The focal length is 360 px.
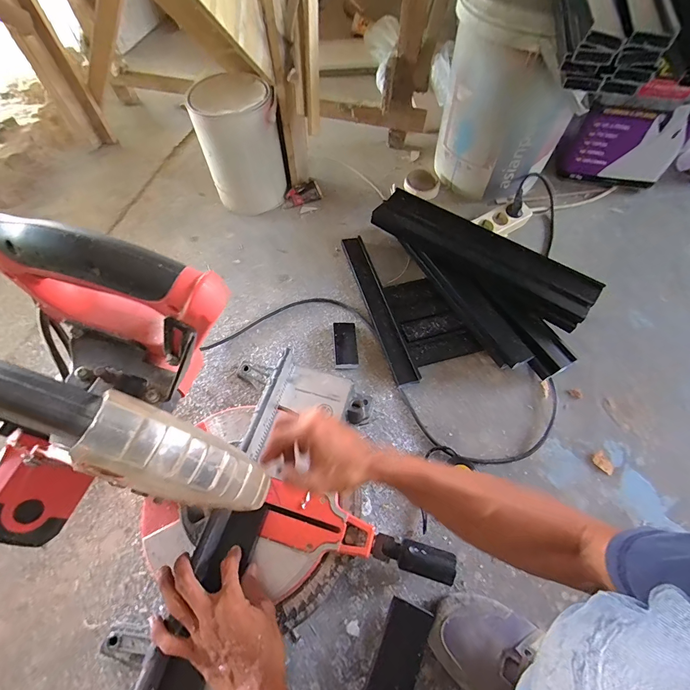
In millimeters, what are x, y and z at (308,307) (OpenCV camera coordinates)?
(-75, -78, 753)

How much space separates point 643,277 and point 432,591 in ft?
2.41

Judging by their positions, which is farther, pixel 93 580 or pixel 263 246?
pixel 263 246

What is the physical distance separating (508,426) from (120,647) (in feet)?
2.12

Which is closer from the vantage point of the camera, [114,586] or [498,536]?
[498,536]

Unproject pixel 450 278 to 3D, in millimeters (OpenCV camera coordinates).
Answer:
(209, -132, 715)

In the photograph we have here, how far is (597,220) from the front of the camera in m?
0.87

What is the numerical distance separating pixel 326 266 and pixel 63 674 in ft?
2.50

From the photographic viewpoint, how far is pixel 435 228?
0.73m

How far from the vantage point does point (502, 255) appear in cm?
69.9

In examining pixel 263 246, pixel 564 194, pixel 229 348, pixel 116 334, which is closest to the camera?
pixel 116 334

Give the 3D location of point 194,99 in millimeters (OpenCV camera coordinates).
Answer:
(-301, -491, 723)

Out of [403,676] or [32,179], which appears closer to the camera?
[403,676]

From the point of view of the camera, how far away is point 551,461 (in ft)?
1.96

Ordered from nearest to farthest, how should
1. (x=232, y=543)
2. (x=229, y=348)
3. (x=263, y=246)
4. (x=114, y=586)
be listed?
(x=232, y=543) → (x=114, y=586) → (x=229, y=348) → (x=263, y=246)

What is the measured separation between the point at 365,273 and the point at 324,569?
1.775ft

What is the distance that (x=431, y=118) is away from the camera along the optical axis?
3.425 ft

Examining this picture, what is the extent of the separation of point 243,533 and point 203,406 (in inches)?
9.92

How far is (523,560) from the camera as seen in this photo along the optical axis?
0.36 metres

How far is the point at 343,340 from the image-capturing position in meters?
0.70

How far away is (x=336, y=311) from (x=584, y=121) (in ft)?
2.31

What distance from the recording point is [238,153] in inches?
29.62

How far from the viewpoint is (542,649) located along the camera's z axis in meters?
0.20
